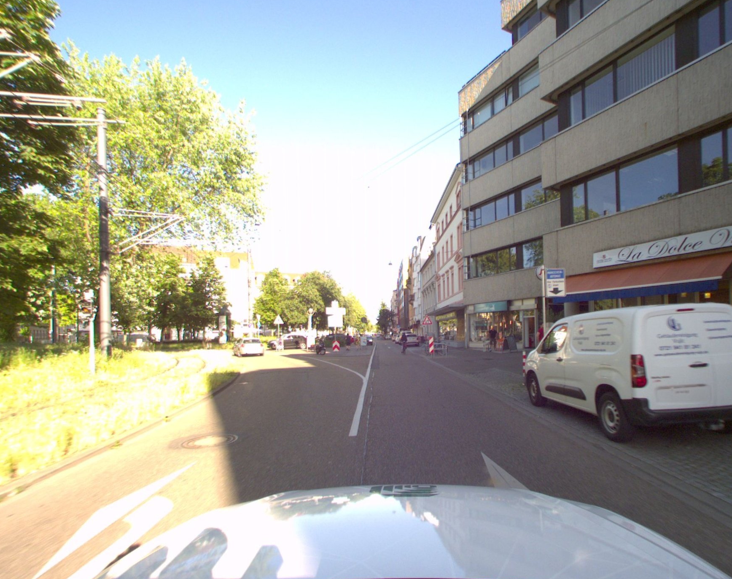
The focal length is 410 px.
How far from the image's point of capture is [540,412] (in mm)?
7069

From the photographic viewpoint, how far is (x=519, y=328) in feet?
92.6

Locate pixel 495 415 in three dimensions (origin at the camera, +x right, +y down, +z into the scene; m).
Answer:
(2.34, 2.24, 7.01)

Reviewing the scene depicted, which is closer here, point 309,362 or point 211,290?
point 309,362

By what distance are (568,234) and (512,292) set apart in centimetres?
1285

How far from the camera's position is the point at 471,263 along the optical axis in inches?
1333

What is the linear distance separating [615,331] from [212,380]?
1070 centimetres

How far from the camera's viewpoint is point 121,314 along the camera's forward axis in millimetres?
28492

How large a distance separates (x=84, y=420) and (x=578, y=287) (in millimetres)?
15051

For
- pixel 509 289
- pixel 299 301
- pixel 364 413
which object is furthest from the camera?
pixel 299 301

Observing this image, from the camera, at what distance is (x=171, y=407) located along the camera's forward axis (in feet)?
28.2

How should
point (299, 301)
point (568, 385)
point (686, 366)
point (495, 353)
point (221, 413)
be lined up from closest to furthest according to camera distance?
point (686, 366), point (568, 385), point (221, 413), point (495, 353), point (299, 301)

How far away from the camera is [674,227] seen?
12614mm

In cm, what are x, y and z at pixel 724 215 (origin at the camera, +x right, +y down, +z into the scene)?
(1049, -213, 1139)

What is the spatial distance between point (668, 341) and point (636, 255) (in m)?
10.4

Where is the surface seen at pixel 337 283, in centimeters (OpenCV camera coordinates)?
(-396, -68, 6165)

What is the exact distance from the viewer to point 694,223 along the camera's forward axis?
39.7ft

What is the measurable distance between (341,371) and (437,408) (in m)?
8.92

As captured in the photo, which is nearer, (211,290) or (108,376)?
(108,376)

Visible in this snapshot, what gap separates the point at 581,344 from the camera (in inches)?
237

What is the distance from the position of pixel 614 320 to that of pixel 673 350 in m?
0.79

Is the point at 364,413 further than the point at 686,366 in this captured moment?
Yes

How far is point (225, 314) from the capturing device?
52.6 meters
